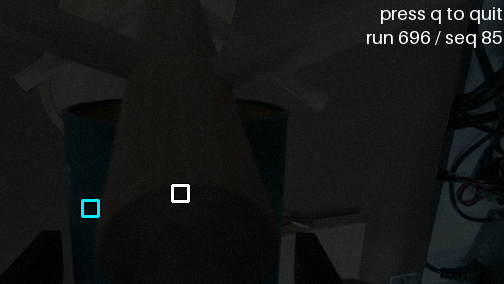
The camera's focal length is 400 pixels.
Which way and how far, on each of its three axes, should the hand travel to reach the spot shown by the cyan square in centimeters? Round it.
2 cm to the left; 4 cm up; 5 cm back.
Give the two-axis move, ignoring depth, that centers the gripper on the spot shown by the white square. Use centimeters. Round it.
1 cm to the right; 6 cm up.
